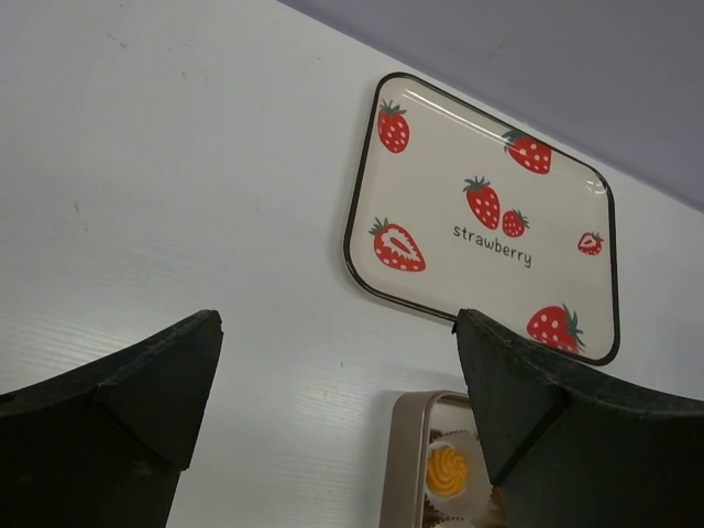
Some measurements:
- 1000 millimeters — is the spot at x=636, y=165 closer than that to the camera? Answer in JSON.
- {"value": true}
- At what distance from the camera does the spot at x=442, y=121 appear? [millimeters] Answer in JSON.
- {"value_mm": 498}
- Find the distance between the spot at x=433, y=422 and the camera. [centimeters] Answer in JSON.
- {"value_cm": 39.1}
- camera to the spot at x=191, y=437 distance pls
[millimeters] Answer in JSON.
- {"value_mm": 123}
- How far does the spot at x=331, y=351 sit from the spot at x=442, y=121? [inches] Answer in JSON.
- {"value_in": 11.8}
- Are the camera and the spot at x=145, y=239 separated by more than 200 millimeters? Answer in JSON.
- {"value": true}
